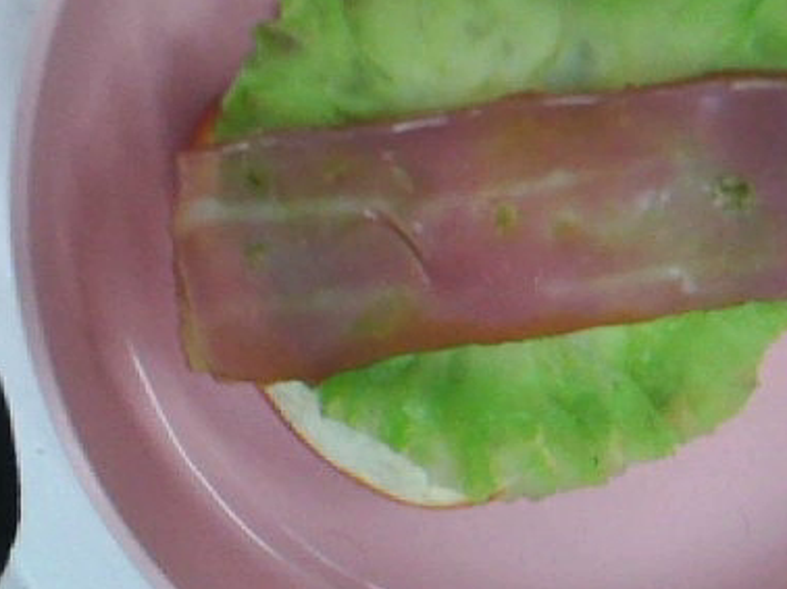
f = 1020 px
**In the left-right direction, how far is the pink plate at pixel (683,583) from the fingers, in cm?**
Estimate: 5.9 centimeters right.

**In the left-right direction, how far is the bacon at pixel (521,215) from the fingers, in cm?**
Estimate: 1.9 centimeters right.

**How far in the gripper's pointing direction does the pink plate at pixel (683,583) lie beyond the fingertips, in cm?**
Close to 7.7 centimeters.

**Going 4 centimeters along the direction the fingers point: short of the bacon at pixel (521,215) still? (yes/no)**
yes

